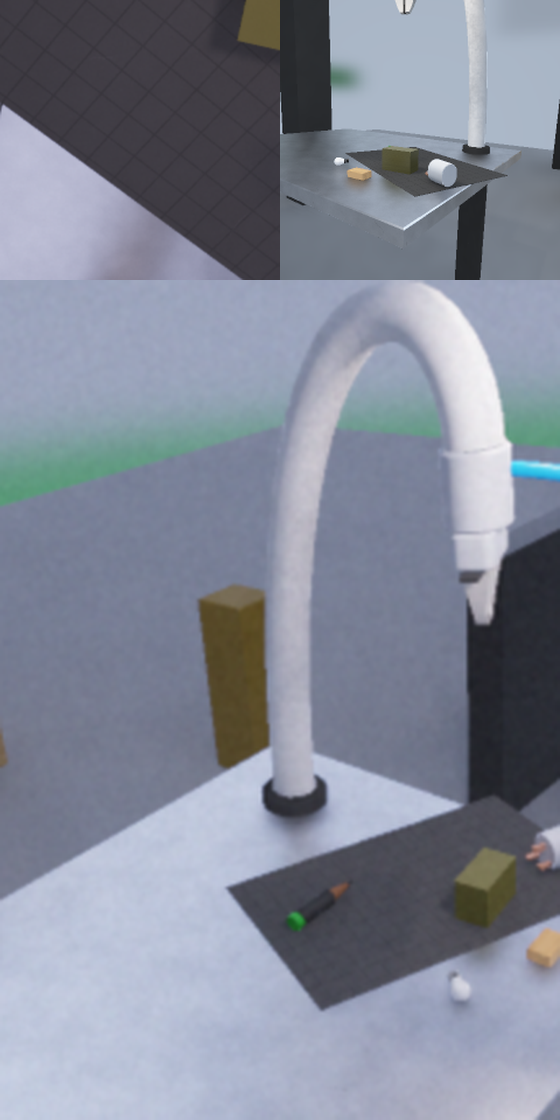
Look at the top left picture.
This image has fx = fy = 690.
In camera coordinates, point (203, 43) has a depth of 45.8 centimetres.
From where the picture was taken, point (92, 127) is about 50.1 centimetres away.
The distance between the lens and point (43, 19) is 47.2 centimetres.
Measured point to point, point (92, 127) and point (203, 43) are 10.1 centimetres apart.
